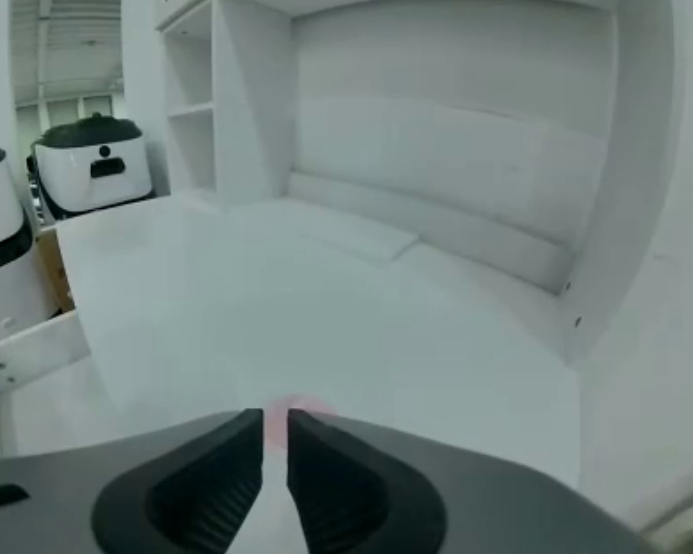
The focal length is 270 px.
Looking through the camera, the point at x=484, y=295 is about 42.1 centimeters away.
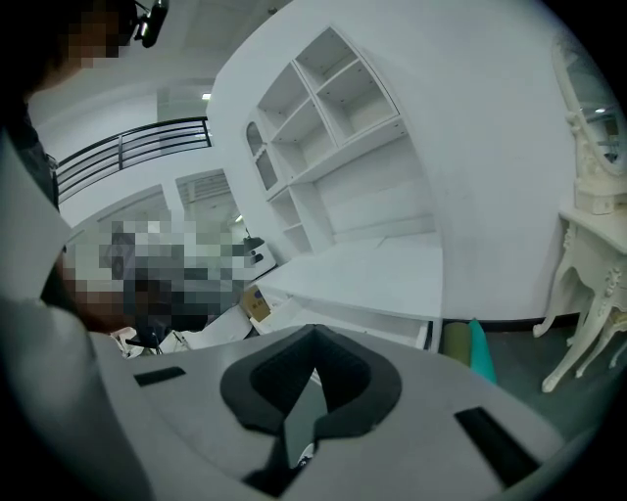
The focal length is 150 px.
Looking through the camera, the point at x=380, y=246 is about 74.8 centimeters away.
